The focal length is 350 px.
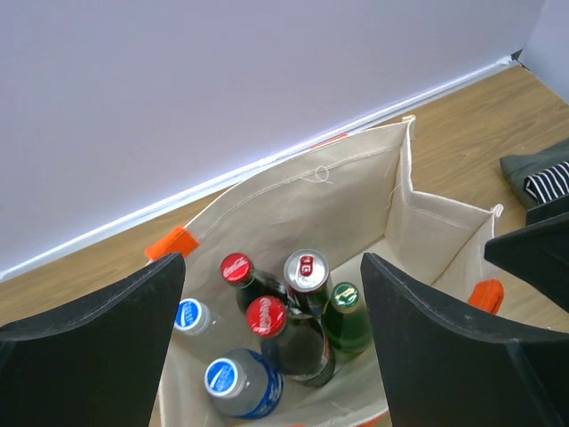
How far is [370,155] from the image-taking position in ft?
1.137

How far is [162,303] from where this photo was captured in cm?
12.4

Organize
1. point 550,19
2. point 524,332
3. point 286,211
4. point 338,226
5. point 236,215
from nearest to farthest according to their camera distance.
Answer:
point 524,332 → point 236,215 → point 286,211 → point 338,226 → point 550,19

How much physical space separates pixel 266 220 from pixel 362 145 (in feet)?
0.421

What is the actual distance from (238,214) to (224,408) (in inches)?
7.00

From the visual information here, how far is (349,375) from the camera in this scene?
45.2 cm

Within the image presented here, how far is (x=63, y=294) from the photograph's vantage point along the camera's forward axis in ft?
1.970

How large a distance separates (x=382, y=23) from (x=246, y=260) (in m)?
0.440

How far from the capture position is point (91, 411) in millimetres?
80

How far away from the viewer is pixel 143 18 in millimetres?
405

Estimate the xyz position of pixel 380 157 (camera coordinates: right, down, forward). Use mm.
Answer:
(94, -60, 350)

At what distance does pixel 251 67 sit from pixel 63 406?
1.664ft

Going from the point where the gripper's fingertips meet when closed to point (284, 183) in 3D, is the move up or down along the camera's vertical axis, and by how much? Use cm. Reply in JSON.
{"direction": "up", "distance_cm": 5.3}

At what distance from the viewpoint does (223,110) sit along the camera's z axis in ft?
1.805

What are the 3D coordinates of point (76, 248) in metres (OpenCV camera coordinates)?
(-0.391, 0.058, 0.643)

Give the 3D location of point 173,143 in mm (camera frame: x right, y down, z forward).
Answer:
(-185, -121, 567)

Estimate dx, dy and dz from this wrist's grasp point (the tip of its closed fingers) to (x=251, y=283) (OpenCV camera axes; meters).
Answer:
(-0.027, 0.042, 0.172)

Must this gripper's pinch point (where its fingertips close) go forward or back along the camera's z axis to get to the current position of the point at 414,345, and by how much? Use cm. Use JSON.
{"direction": "back", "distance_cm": 5.9}

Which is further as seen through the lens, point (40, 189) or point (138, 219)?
point (138, 219)

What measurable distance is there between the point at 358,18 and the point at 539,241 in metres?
0.452

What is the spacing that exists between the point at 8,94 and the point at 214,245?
326 mm

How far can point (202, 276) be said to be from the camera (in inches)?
14.28

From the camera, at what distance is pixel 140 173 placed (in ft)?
1.940

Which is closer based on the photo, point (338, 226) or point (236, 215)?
point (236, 215)

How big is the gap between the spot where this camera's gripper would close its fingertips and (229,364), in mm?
185

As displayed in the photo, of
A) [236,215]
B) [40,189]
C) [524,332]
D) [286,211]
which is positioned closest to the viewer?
[524,332]

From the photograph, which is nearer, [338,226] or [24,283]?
[338,226]
